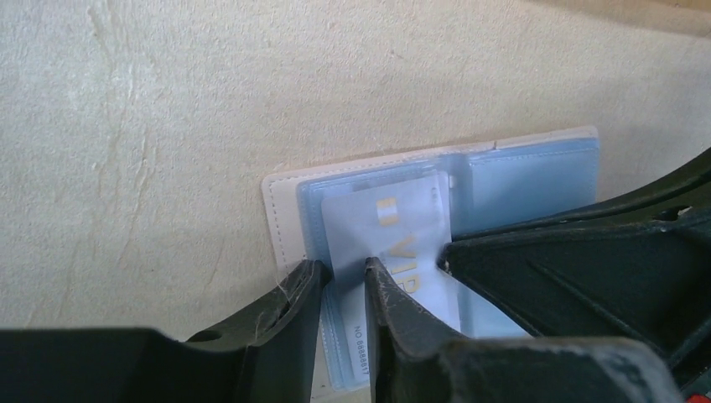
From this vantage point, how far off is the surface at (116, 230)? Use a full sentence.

The distance between the lens and the surface at (116, 230) is 12.9 cm.

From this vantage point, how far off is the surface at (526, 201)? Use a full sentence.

The distance between the lens and the surface at (526, 201) is 17.3 cm.

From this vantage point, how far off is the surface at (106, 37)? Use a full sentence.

The distance between the lens and the surface at (106, 37) is 11.5 cm.

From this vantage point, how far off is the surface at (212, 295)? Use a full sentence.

The distance between the lens and the surface at (212, 295) is 14.4 cm.

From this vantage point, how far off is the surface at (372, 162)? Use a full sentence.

The distance between the lens and the surface at (372, 162) is 15.0 cm.

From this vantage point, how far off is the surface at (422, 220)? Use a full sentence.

The distance between the lens and the surface at (422, 220) is 15.8 cm.

